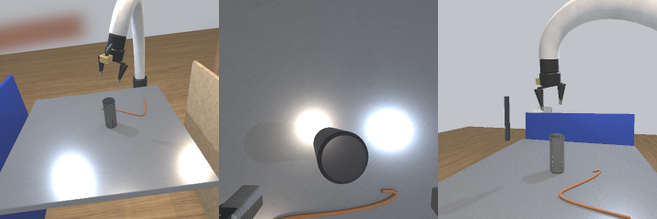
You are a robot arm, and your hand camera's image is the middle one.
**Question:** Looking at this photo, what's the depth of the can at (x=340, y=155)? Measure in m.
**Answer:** 0.177 m

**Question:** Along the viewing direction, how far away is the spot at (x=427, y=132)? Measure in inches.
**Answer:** 13.1 in

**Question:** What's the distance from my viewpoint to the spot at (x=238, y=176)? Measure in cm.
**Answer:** 29.2 cm

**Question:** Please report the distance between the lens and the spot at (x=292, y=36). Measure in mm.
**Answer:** 316 mm

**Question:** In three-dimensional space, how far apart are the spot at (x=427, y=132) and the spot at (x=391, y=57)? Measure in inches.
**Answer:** 6.4 in

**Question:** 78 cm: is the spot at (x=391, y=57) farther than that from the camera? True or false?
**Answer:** false

